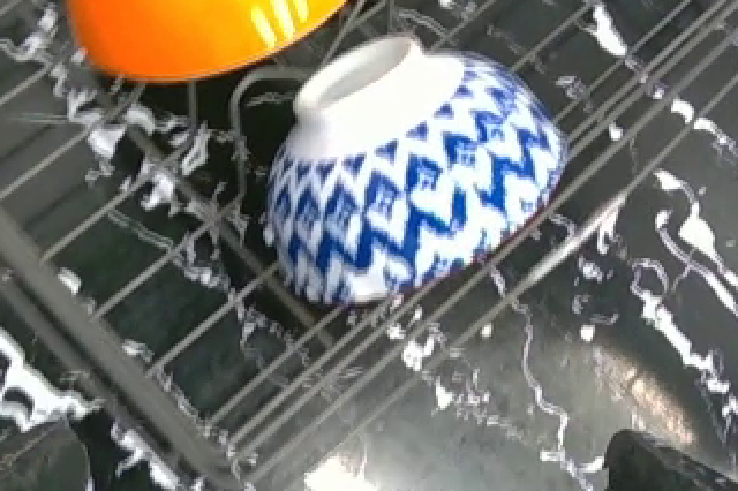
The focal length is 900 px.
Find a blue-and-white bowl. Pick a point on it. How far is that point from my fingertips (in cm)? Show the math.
Where the fingertips would meet: pixel (349, 448), depth ≈ 14.9 cm
Blue-and-white bowl: pixel (416, 160), depth ≈ 29.0 cm
Ahead = object depth - fingertip depth = 29.0 - 14.9 = 14.1 cm
Right of the fingertips ≈ 2.0 cm
Down from the fingertips ≈ -7.4 cm
Straight-line distance = sqrt(ahead^2 + right^2 + down^2) = sqrt(14.1^2 + 2.0^2 + (-7.4)^2) = 16.0 cm
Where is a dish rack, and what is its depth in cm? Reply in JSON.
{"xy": [98, 197], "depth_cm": 37.7}
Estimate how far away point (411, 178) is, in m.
0.289
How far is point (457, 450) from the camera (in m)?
0.388
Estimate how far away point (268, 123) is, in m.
0.399
